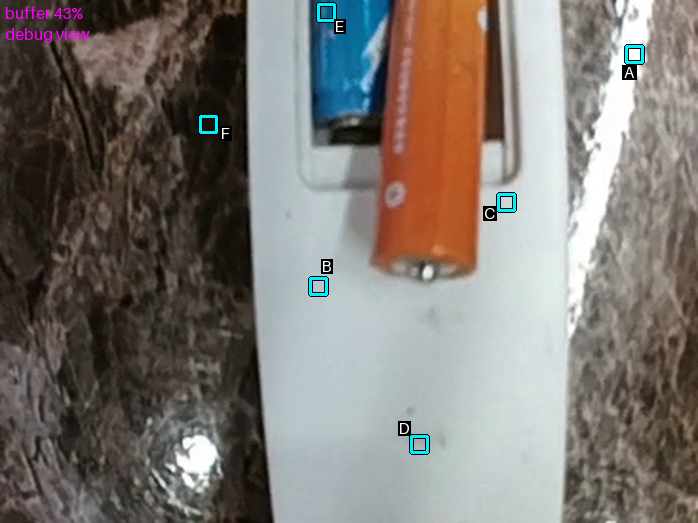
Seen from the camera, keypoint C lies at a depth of 6.8 cm.
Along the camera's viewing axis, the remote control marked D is 7.1 cm out.
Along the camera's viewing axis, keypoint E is 6.8 cm out.
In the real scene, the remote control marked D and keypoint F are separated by 5.2 cm, point to point.
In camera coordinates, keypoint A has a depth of 8.6 cm.
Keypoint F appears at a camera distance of 9.0 cm.
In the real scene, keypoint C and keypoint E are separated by 2.8 cm, point to point.
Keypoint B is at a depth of 7.0 cm.
